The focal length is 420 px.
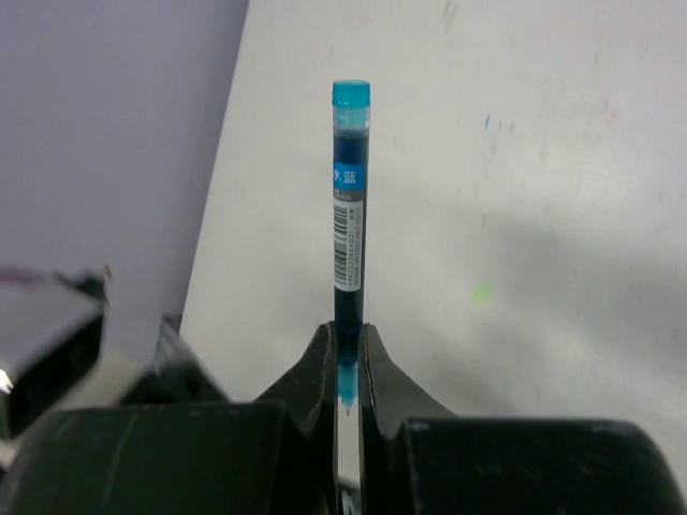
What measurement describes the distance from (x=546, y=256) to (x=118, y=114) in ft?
1.577

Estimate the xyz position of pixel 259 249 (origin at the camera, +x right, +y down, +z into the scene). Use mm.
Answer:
(-99, -16, 452)

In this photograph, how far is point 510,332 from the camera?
0.843ft

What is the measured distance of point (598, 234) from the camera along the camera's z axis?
8.84 inches

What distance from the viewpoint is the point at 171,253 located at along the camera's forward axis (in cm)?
59.0

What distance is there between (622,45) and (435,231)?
0.147 meters

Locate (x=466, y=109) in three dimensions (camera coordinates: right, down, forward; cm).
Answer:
(7.7, -10.4, 28.3)

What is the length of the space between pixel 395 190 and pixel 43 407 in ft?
0.819

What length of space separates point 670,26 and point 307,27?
0.306 meters

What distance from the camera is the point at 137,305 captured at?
0.587m

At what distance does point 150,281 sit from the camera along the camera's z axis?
23.05 inches

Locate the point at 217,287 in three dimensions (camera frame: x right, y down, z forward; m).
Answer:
(-0.165, 0.028, 0.516)

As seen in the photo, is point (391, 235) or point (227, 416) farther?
point (391, 235)

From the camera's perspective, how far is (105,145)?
0.485m

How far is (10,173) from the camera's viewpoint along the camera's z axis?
1.435ft

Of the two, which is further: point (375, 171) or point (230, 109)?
point (230, 109)

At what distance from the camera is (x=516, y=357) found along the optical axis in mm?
253

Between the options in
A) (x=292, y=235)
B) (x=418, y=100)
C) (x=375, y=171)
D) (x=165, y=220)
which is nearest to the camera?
(x=418, y=100)

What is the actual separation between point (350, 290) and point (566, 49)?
0.212m

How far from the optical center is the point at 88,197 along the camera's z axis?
1.623 feet

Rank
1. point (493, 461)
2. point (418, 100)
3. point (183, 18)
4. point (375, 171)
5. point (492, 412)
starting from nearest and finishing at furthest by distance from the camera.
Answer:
point (493, 461), point (492, 412), point (418, 100), point (375, 171), point (183, 18)

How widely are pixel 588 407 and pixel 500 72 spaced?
206 millimetres

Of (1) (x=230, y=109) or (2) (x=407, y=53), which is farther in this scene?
(1) (x=230, y=109)
